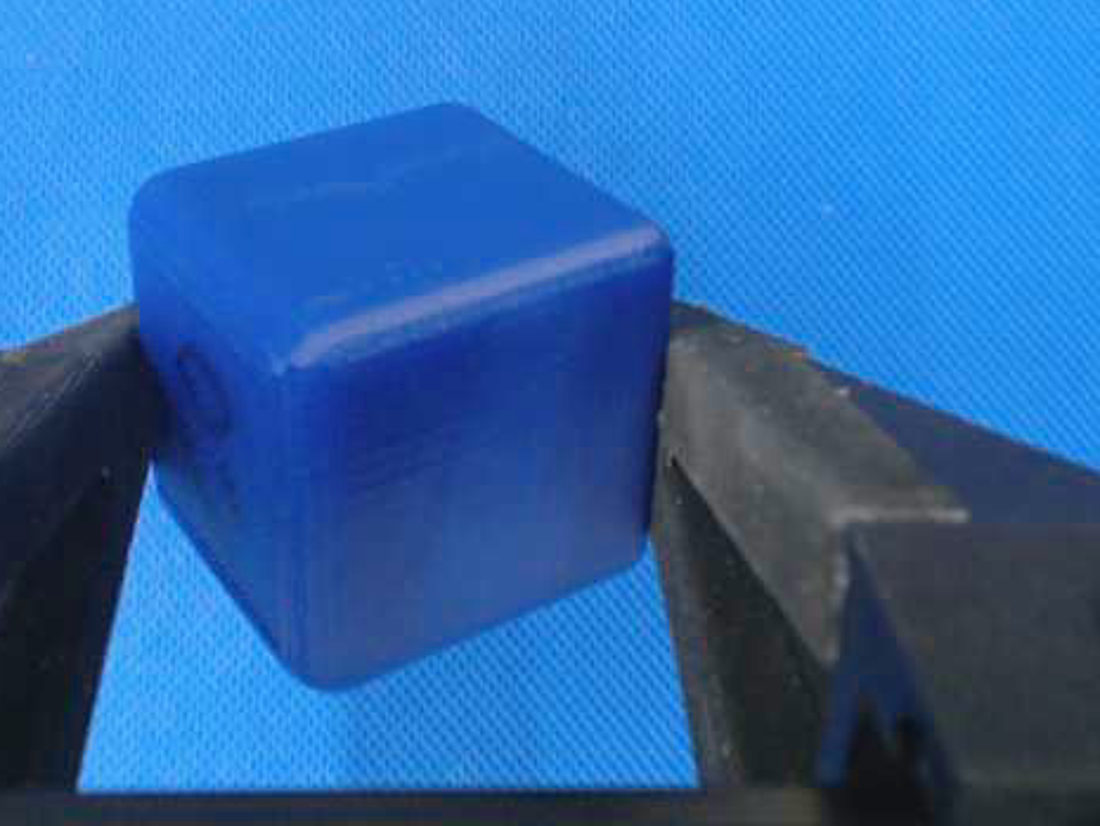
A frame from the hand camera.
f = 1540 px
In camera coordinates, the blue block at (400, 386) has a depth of 0.123 m.
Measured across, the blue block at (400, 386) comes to 0.049 m.
